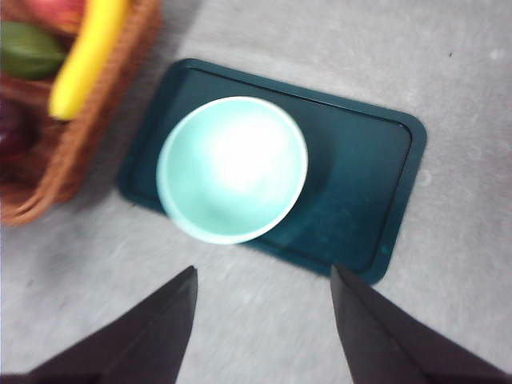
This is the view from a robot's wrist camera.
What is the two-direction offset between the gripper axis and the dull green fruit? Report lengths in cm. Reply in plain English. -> Just 22.6 cm to the left and 6.8 cm up.
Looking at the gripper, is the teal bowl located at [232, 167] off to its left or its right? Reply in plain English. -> Left, as far as I can tell.
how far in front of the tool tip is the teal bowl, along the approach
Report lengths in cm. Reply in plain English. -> Looks like 22.5 cm.
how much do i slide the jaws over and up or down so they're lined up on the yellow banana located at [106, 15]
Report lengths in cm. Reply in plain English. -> Needs 15.0 cm to the left and 10.3 cm up to point at the yellow banana.
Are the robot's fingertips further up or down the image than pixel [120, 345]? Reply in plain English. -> The robot's fingertips are further up in the image.
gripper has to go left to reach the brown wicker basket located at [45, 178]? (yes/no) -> yes
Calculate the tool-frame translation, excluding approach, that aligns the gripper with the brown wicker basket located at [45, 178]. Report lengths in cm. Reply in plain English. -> To line the gripper up with the brown wicker basket located at [45, 178] in its own frame, it should move 18.4 cm to the left and 2.8 cm down.
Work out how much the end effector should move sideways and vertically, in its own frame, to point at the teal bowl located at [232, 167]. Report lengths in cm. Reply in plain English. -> In the gripper frame, pointing the fingers straight at the teal bowl located at [232, 167] calls for a shift of 2.9 cm to the left and 3.2 cm down.
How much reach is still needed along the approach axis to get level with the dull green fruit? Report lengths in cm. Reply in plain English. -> It's 27.6 cm.
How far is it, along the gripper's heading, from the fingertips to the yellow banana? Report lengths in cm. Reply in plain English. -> Close to 28.0 cm.
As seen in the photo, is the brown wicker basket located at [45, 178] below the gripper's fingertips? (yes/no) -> No.
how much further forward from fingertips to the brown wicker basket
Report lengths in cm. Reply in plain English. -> 18.5 cm in the pointing direction.
